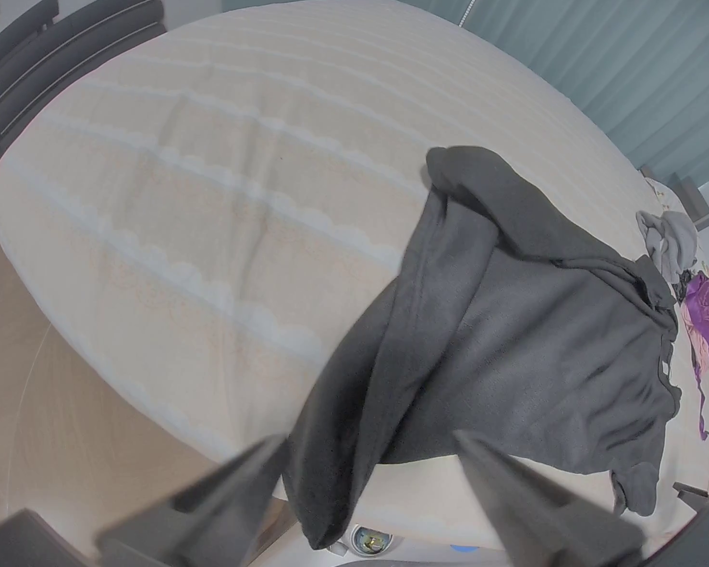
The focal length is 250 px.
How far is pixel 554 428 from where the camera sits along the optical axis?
136 millimetres

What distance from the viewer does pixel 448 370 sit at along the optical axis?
0.137 m

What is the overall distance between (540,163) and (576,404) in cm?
31.9

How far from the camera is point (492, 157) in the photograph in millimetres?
176

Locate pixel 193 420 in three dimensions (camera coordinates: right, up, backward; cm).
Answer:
(-9.0, -7.2, -11.1)

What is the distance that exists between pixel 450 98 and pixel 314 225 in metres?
0.306

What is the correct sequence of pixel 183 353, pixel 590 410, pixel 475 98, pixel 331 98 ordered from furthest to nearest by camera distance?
pixel 475 98, pixel 331 98, pixel 590 410, pixel 183 353

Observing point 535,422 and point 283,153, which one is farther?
point 283,153

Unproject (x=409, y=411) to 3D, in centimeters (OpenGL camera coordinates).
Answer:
(3.0, -7.1, -12.4)

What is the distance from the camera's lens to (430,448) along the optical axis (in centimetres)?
11.7

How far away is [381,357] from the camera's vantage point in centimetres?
12.6

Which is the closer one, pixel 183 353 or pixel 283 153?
pixel 183 353

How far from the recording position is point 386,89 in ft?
0.867

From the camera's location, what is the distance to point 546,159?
0.302 metres

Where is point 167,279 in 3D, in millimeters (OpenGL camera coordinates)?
(-113, 5, -131)

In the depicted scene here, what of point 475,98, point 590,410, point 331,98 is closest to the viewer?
point 590,410

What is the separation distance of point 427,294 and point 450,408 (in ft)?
0.233

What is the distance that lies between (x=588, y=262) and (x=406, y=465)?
0.276 metres

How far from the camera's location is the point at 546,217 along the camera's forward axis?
0.183 metres

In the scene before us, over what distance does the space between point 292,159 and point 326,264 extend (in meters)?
0.098

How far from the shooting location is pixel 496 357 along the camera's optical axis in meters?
0.144

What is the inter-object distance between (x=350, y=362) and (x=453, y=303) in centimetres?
7.4

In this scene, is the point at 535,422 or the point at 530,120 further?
the point at 530,120
